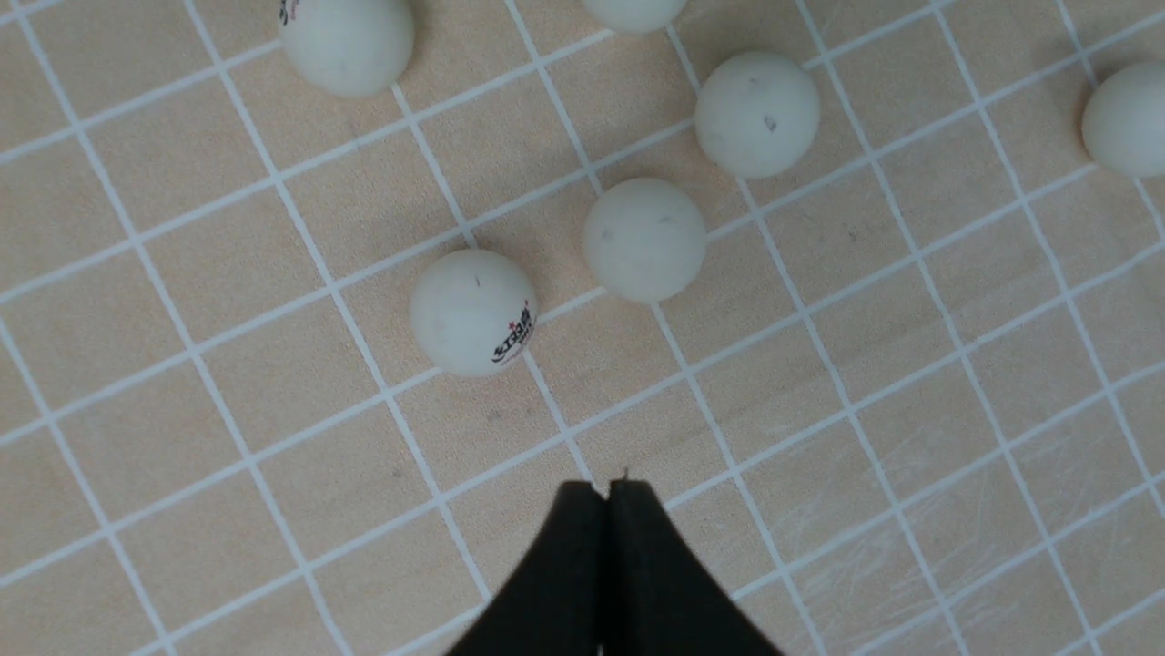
The picture puts the table tennis ball at (758, 106) at a depth of 10 inches.
